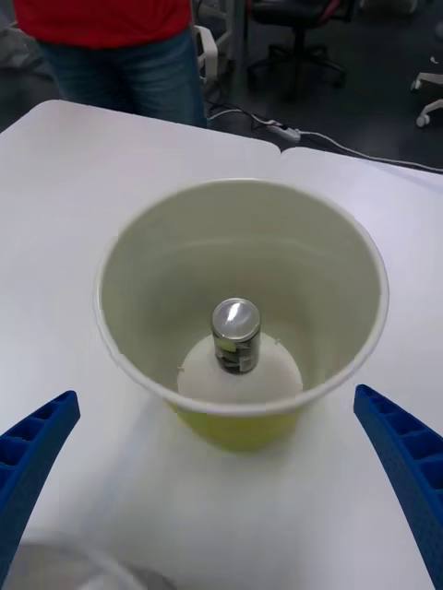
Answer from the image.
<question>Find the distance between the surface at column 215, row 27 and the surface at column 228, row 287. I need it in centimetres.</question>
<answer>314.0 centimetres</answer>
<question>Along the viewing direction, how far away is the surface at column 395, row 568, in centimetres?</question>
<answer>33.7 centimetres</answer>
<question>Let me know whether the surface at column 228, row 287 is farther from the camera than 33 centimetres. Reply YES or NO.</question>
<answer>YES</answer>
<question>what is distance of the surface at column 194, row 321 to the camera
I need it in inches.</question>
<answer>17.2 inches</answer>
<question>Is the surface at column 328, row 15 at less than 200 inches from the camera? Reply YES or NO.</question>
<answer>YES</answer>
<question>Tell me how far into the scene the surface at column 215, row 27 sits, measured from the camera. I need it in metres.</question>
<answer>2.766 metres</answer>
